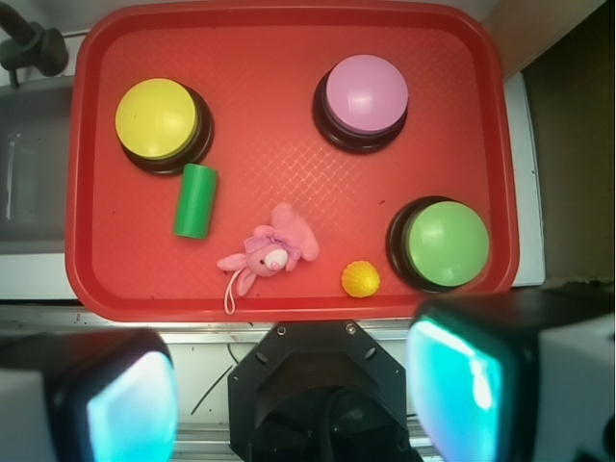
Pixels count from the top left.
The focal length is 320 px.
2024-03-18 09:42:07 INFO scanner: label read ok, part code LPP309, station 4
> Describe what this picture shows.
A red tray seen from above holds three round push buttons with coloured tops, along with a green cylinder, a small pink plush toy and a little yellow shell-like piece. Part of a robot gripper shows along the bottom edge, with a bluish glow on either side. A grey basin and part of a tap are visible at the left.
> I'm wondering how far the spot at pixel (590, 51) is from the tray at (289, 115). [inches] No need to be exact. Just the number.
11
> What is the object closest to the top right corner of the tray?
It is a round pink push button on a dark base.
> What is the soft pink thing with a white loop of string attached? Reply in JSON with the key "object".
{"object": "small plush toy animal"}
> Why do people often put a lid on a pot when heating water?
A lid keeps the heat in, so the water boils sooner.
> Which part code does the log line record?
LPP309
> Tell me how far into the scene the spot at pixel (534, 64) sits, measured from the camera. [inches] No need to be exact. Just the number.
12
